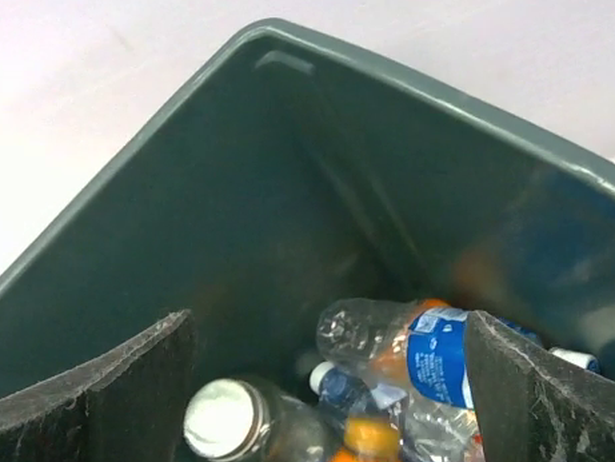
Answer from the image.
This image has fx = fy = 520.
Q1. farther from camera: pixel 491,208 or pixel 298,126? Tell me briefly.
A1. Pixel 298,126 is further.

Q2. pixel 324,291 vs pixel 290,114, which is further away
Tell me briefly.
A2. Pixel 324,291, by depth.

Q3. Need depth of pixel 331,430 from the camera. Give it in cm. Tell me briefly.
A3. I'd say 40.1 centimetres.

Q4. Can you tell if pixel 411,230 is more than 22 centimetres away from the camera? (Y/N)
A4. Y.

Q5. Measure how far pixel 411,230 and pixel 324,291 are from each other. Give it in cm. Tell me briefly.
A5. Roughly 9.8 centimetres in a straight line.

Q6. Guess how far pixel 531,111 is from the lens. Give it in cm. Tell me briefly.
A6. Estimated at 46.1 centimetres.

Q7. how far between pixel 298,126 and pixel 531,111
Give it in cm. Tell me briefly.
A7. approx 24.9 centimetres

